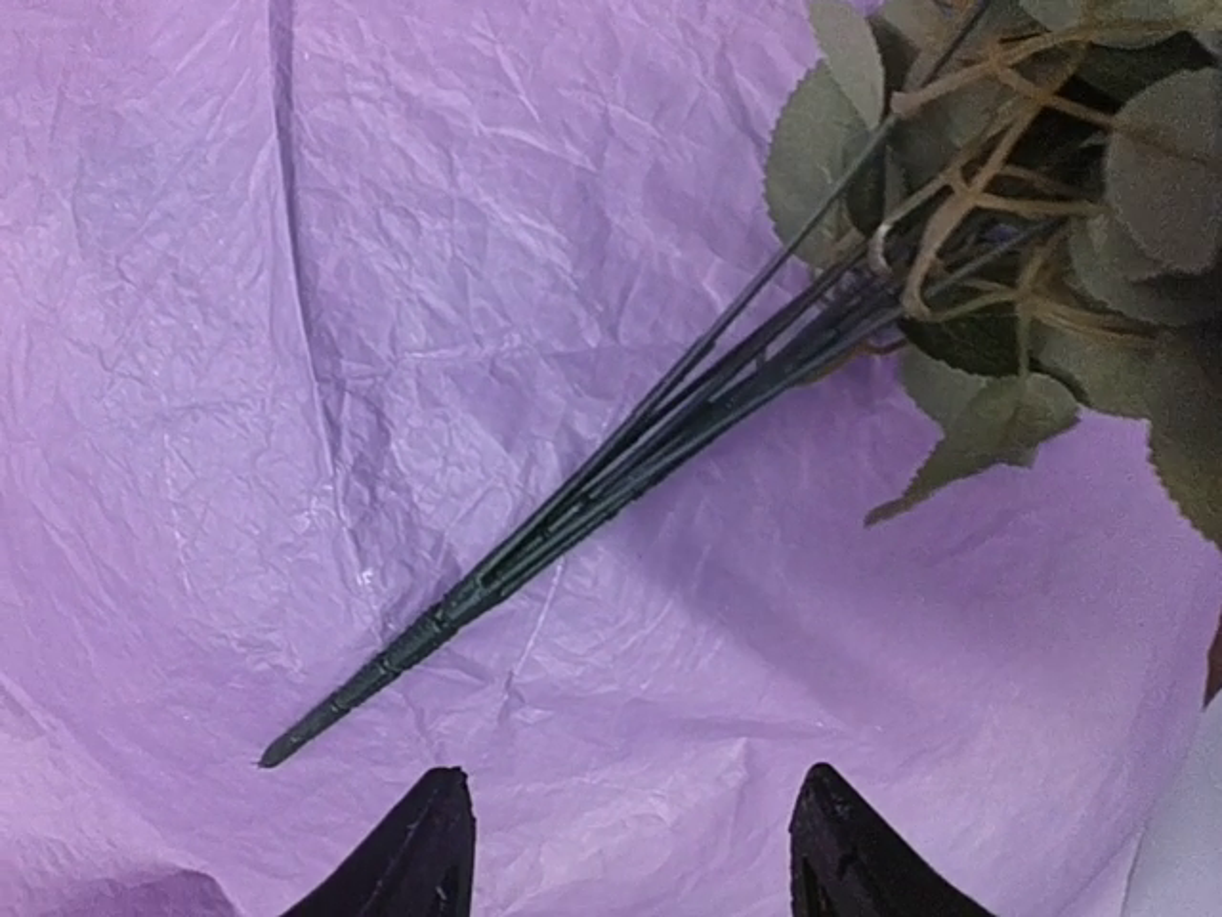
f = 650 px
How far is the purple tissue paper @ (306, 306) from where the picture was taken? Roughly 0.137 m.
